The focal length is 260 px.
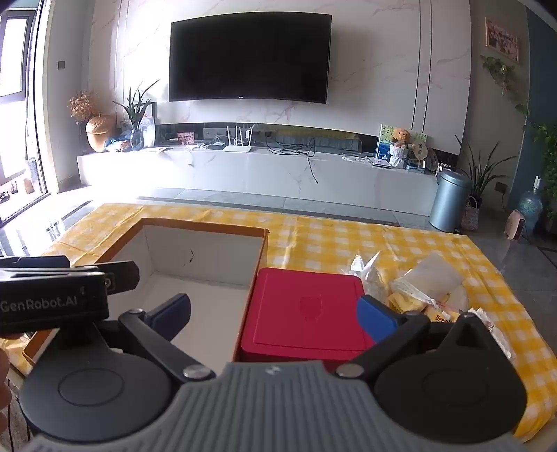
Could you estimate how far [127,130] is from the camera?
74.98 inches

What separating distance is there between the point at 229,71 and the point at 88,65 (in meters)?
1.57

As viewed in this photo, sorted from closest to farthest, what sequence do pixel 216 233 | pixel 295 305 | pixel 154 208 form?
pixel 295 305 → pixel 216 233 → pixel 154 208

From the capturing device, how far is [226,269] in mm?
402

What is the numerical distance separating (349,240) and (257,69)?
1.49 m

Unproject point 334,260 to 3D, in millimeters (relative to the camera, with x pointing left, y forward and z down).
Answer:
(-114, 495, 52)

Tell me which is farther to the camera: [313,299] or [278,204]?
[278,204]

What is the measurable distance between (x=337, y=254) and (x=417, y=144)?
1.59 m

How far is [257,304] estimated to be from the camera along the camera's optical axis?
238mm

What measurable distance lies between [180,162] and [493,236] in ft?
7.99

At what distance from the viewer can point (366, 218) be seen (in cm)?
158.9

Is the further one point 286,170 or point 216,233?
point 286,170

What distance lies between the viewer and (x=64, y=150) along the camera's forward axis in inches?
70.32

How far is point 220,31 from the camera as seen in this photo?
1.38 meters

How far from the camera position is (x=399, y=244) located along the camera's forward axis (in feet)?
1.84

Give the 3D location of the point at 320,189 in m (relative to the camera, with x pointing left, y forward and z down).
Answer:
(-0.300, 1.724, -0.299)

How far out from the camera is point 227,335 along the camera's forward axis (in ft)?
1.07

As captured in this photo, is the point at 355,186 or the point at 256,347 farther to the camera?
the point at 355,186

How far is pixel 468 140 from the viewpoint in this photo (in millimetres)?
1579

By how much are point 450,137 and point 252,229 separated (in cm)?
200.4

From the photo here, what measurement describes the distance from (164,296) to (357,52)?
187.6 cm

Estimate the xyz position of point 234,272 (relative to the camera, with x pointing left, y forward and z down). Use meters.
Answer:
(0.064, 0.402, 0.060)

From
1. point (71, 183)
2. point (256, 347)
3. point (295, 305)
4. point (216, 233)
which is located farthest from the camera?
point (71, 183)
